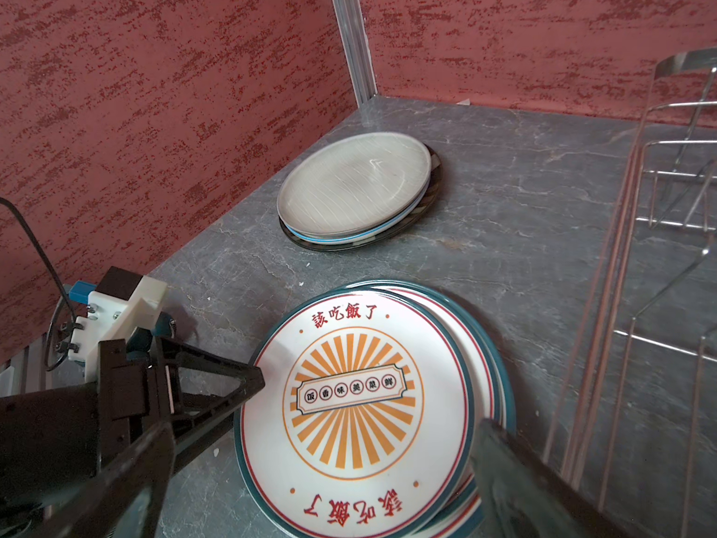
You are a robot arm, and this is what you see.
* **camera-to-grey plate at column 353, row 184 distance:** 17 in.
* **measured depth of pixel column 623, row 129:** 16 in.
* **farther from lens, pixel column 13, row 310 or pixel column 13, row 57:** Pixel column 13, row 310.
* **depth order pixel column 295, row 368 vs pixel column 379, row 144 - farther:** Pixel column 379, row 144.
